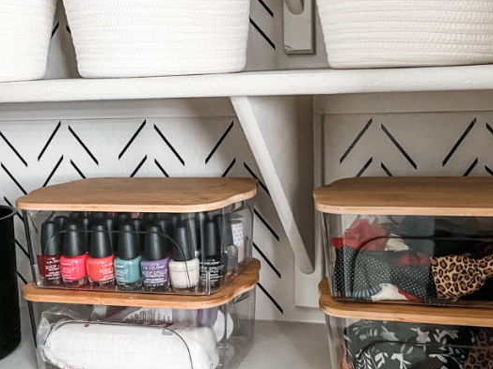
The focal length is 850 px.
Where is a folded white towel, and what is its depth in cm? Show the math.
Pixel: (133, 351)
Edge pixels: (44, 345), (217, 357)
Apparent size = √((217 - 44)² + (357 - 345)²) = 173 px
Real size ≈ 18.8 cm
Distance = focal length × real size / apparent size = 850 × 18.8 / 173 = 92.4 cm
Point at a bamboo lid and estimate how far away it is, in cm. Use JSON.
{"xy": [448, 197], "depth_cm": 84.5}
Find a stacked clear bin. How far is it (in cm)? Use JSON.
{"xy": [447, 240], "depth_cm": 82.9}
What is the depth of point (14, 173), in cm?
118.3
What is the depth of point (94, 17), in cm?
87.4
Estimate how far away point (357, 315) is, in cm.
84.8
